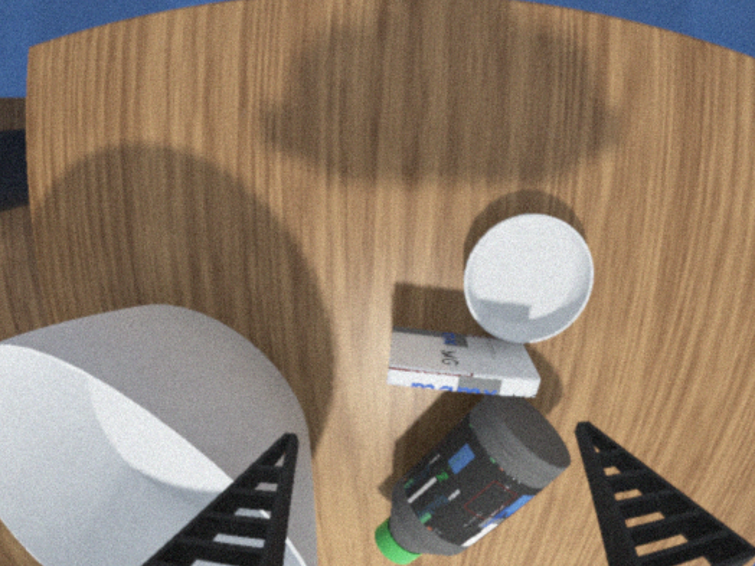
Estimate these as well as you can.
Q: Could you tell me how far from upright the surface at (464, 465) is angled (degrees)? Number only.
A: 37
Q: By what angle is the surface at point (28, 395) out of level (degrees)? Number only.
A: 77
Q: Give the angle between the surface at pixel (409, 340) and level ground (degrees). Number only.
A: 90
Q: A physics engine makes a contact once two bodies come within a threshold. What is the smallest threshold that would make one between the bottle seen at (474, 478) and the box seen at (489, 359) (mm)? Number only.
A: 11
